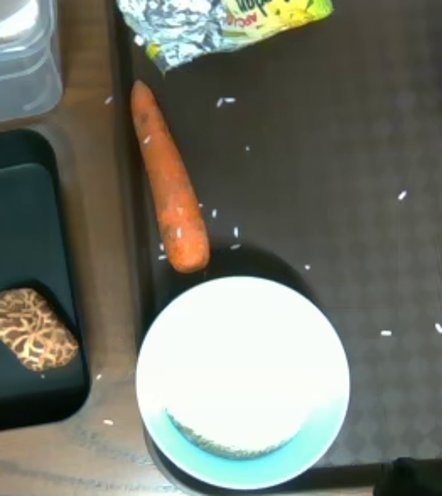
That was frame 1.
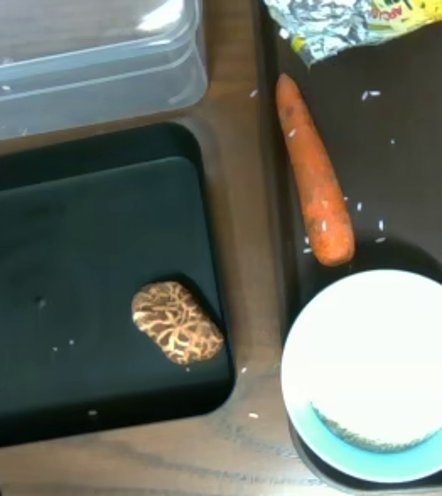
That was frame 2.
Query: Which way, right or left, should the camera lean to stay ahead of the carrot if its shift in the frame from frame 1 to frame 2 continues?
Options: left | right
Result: right
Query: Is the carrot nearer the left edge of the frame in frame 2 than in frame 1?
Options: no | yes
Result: no
